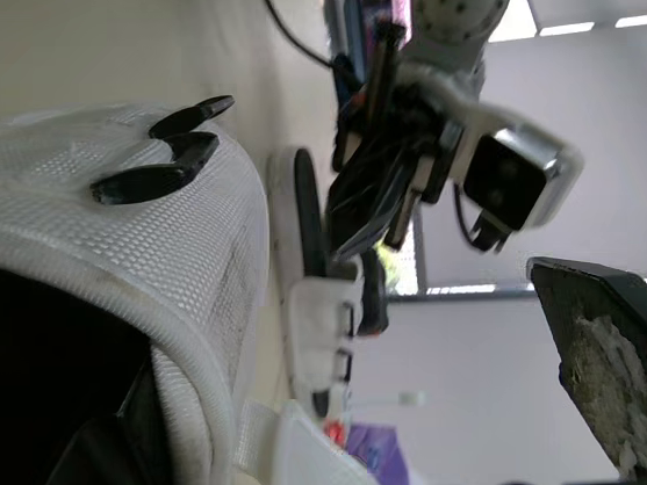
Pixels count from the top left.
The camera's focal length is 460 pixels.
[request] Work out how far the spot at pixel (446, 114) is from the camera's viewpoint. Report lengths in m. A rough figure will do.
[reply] ~0.21 m
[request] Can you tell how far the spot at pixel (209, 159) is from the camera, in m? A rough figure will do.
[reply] ~0.12 m
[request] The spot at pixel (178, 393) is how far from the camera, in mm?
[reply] ~69 mm
